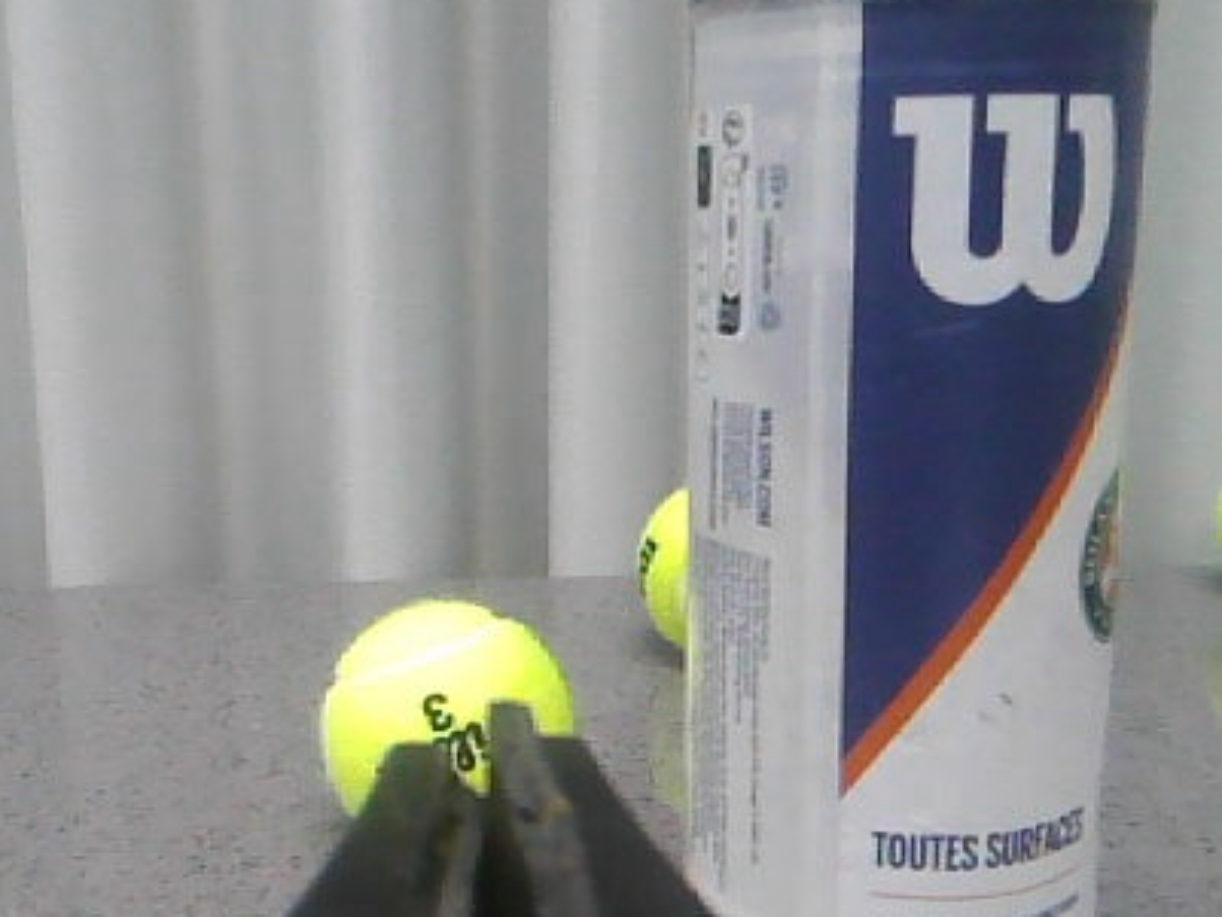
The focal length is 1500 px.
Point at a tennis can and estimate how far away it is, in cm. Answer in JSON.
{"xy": [930, 507], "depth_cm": 23.7}
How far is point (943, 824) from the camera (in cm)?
24.7
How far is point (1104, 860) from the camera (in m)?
0.392
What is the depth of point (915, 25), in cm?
22.1
